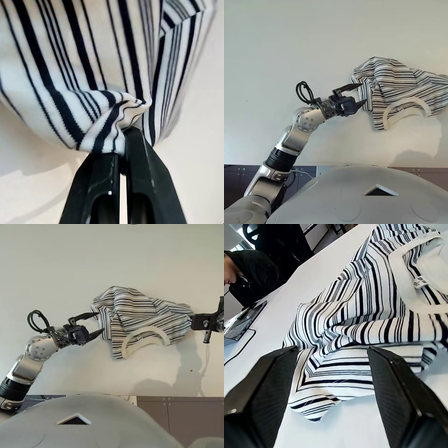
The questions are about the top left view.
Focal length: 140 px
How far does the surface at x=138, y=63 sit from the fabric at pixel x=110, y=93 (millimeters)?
28 mm
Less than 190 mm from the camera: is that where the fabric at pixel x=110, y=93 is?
yes
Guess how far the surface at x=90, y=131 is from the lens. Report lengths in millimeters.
67 mm
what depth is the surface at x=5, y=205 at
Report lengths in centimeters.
10.4 cm
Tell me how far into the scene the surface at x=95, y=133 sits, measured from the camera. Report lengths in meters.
0.065 m
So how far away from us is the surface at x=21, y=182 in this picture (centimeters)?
10.5 cm
